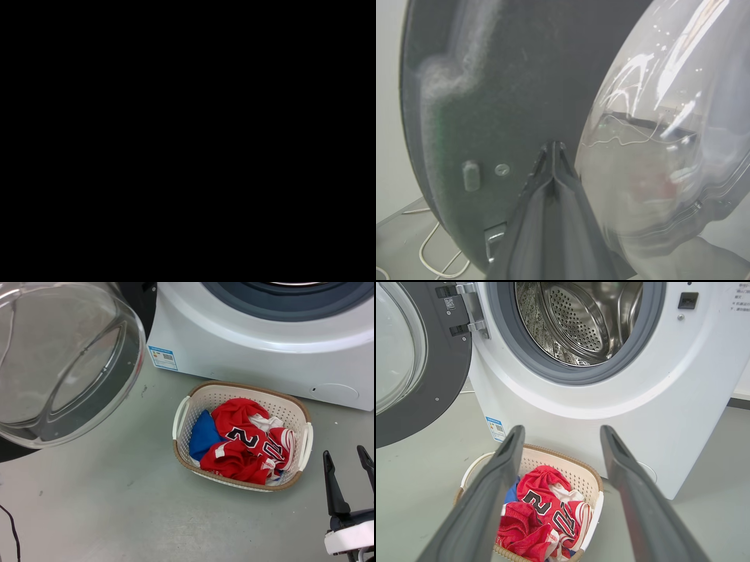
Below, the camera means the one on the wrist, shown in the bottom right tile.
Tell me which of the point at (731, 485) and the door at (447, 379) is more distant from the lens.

the point at (731, 485)

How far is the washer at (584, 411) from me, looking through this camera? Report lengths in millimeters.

461 mm

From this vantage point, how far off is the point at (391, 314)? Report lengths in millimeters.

315 mm

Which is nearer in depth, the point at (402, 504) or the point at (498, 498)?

the point at (498, 498)

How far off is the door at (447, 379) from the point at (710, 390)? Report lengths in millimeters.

518 mm

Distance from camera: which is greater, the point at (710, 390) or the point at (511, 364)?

the point at (511, 364)

